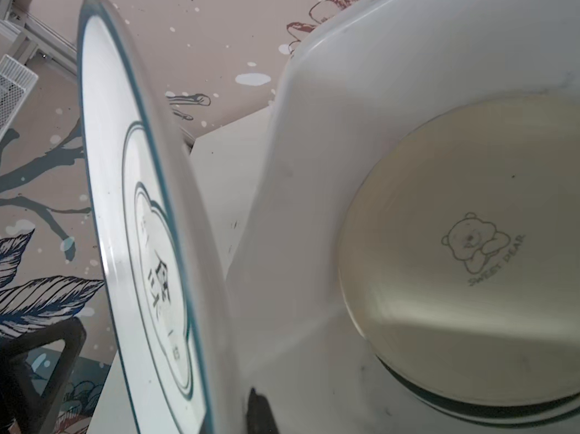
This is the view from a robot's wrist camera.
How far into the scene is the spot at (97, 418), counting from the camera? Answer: 57.4 centimetres
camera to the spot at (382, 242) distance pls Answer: 32.0 centimetres
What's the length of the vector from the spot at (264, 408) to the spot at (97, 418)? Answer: 63.4 centimetres
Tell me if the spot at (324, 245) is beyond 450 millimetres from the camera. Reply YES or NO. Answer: NO
